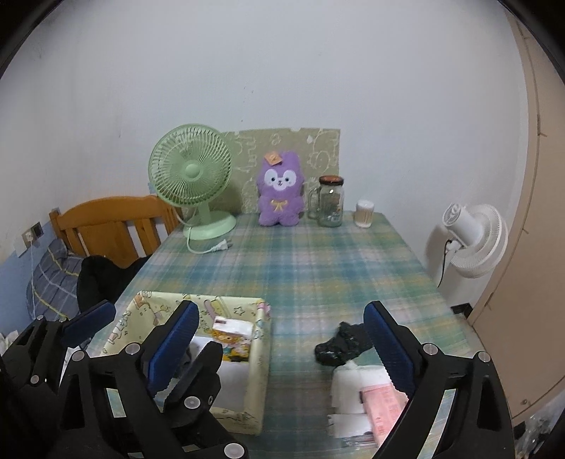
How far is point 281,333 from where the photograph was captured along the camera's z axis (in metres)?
0.331

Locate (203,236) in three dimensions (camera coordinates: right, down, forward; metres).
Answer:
(-0.223, -0.020, 0.608)

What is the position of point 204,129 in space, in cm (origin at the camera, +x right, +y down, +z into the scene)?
(-17.9, -26.8, 43.9)

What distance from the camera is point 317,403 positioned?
8.81 inches

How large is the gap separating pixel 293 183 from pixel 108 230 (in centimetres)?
83.4

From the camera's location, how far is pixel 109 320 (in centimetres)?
12.5

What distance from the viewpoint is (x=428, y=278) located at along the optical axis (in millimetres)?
409

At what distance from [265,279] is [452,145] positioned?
2.688 ft

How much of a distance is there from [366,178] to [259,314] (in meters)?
0.610

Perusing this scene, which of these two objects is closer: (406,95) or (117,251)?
(406,95)

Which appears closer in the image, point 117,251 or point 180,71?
point 180,71

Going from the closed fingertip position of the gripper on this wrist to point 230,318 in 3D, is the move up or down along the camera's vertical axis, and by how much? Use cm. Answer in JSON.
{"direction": "down", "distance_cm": 6.5}

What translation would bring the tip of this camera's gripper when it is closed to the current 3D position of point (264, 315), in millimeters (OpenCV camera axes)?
(-20, 50, 120)

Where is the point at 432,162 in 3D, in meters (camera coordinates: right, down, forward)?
(0.554, -0.295, 0.615)

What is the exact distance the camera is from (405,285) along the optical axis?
400 millimetres

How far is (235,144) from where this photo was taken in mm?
633

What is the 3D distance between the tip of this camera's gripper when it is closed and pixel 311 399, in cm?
20.0

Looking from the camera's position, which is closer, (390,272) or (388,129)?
(390,272)

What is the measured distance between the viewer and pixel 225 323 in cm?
24.8

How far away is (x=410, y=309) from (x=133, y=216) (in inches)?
37.28

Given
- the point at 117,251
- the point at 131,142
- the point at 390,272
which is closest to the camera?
the point at 390,272

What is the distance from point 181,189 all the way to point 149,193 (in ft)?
1.154

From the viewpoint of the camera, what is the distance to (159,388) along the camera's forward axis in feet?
0.205

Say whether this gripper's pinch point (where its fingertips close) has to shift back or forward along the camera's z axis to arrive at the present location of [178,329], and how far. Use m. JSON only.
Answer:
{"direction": "back", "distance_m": 0.043}

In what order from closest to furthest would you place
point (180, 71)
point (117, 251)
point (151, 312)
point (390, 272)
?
point (151, 312) < point (390, 272) < point (180, 71) < point (117, 251)

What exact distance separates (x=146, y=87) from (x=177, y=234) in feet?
1.812

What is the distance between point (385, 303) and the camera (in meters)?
0.365
